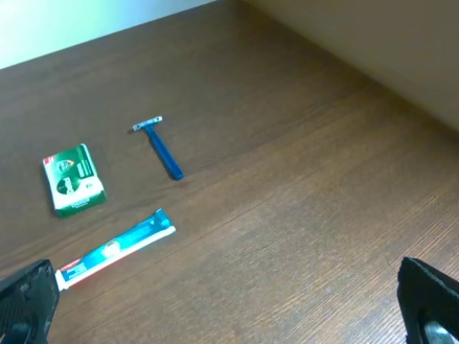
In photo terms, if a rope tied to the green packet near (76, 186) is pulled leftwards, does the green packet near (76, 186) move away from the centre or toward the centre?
away from the centre
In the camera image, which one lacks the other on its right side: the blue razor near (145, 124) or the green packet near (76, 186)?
the blue razor
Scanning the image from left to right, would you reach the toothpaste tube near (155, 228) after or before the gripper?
before
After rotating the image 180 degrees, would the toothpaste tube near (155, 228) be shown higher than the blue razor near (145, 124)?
yes
